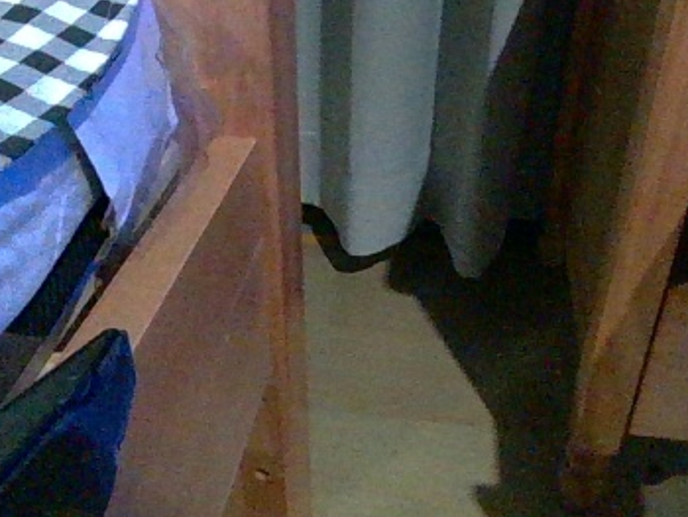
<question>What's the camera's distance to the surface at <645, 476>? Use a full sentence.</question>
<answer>Looking through the camera, the surface at <645, 476> is about 70.0 cm away.</answer>
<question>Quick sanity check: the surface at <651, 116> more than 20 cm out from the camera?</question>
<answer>Yep</answer>
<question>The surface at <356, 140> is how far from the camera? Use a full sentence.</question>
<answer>From the viewpoint of this photo, the surface at <356, 140> is 84.3 cm away.</answer>
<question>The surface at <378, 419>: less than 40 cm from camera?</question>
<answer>Nope</answer>
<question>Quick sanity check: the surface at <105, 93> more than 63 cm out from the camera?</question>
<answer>Nope</answer>
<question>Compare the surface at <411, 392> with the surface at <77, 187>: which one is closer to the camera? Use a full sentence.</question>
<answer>In the depth comparison of the surface at <411, 392> and the surface at <77, 187>, the closer one is the surface at <77, 187>.</answer>
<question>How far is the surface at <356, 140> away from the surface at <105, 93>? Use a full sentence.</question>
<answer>distance from the surface at <356, 140> to the surface at <105, 93> is roughly 56.9 cm</answer>
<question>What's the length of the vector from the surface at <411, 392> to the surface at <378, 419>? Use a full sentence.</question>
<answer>The straight-line distance between the surface at <411, 392> and the surface at <378, 419> is 4.7 cm.</answer>
